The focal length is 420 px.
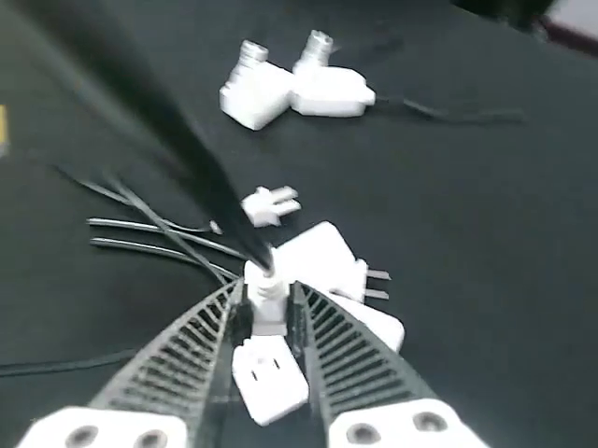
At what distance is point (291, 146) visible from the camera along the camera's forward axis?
0.929 ft

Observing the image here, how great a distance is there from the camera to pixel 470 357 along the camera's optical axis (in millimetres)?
231

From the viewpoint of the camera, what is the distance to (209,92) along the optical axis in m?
0.30

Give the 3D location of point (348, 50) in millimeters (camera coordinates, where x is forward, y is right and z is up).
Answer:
(325, 42, 128)

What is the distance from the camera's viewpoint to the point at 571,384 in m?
0.23

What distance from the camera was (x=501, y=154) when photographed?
11.54 inches

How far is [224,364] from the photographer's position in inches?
3.90

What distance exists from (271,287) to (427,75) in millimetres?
261

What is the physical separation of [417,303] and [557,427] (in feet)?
0.30

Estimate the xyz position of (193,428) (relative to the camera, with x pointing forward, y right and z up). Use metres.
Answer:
(0.075, -0.018, -0.037)

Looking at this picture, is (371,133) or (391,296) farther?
(371,133)

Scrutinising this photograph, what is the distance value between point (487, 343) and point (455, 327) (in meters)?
0.02

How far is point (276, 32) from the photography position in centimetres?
32.8

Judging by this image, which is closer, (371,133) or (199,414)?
(199,414)

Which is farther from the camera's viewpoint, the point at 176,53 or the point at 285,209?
the point at 176,53

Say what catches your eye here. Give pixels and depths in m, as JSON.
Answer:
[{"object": "white corded outlet socket", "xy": [271, 383], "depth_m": 0.201}, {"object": "white block plug", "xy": [322, 254], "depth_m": 0.229}]

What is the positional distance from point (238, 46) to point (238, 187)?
0.12m

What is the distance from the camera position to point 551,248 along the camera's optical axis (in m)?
0.26
